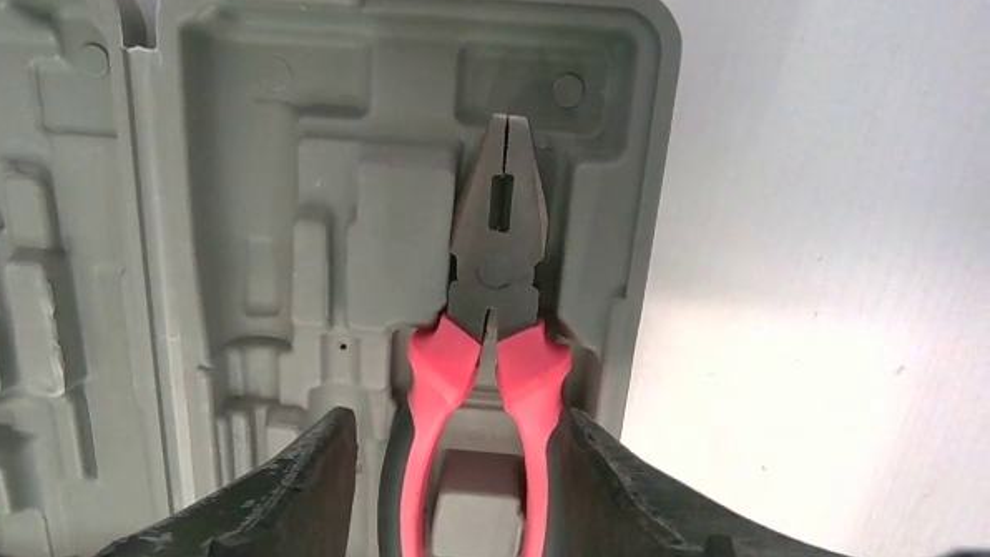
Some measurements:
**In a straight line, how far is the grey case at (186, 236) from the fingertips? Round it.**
approx. 8 centimetres

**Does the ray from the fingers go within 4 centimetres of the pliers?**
yes

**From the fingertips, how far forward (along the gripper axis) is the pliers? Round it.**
approx. 5 centimetres

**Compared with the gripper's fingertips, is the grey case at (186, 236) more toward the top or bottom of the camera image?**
top

